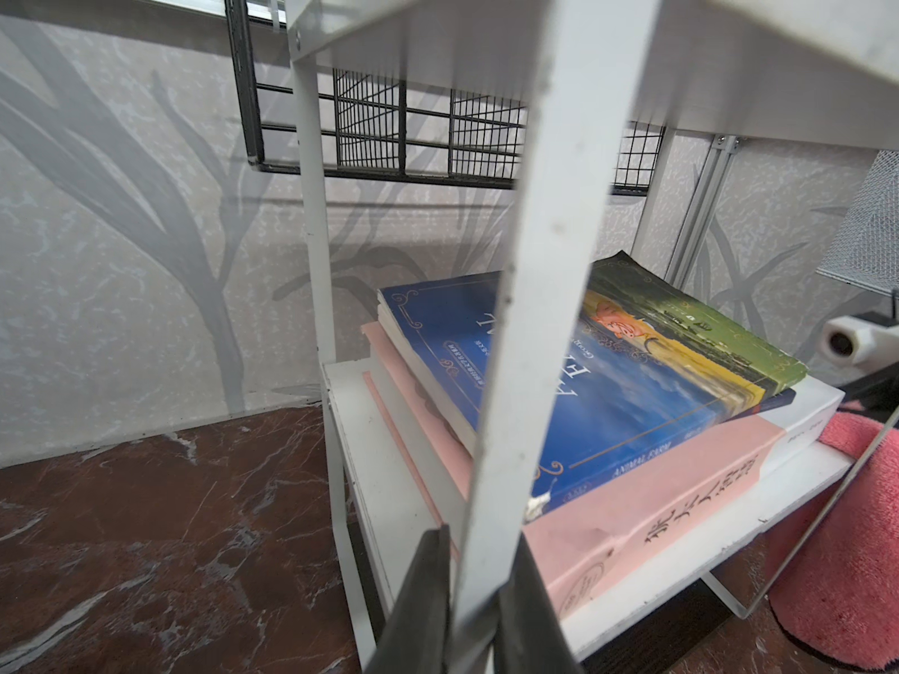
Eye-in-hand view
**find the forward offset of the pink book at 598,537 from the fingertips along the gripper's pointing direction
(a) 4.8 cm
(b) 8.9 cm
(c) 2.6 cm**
c

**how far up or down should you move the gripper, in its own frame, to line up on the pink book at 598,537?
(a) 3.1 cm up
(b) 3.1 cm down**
b

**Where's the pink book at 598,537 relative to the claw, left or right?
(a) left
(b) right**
b

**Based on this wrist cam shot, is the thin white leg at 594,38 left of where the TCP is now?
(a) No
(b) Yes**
a

